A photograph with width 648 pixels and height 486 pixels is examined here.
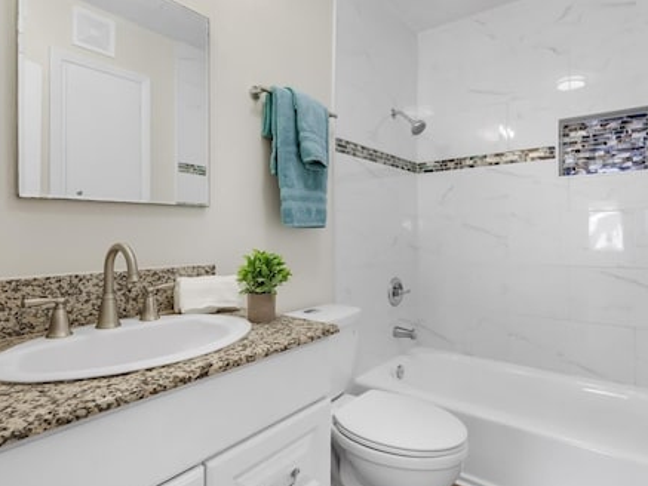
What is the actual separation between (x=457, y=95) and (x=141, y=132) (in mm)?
1915

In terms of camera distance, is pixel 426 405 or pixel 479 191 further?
pixel 479 191

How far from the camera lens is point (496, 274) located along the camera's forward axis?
7.52 feet

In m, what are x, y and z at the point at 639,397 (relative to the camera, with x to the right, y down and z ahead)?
(1.50, 0.74, 1.78)

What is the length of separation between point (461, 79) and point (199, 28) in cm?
167

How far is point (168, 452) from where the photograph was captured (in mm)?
750

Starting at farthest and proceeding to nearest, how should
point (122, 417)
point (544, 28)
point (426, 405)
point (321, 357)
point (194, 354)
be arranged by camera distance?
point (544, 28)
point (426, 405)
point (321, 357)
point (194, 354)
point (122, 417)

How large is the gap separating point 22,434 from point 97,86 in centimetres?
95

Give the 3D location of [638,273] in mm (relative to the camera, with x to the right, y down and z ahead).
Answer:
(1556, 150, 1857)

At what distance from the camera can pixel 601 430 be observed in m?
1.86

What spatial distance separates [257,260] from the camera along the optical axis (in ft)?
4.10

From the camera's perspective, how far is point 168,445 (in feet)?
2.46

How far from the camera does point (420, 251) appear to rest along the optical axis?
2.61m

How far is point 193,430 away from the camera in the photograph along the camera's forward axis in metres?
0.79

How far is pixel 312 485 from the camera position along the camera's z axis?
1.07 metres

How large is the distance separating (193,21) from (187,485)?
4.47 feet

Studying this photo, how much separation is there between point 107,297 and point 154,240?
263 mm

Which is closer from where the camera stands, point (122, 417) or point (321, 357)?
point (122, 417)

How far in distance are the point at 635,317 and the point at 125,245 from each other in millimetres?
2243

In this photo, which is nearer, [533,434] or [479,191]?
[533,434]

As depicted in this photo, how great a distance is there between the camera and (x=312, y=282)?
1838 millimetres

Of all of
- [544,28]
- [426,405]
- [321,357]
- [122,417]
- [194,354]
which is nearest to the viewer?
[122,417]

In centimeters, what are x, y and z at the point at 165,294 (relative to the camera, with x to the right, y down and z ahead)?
(-49, 16, 128)
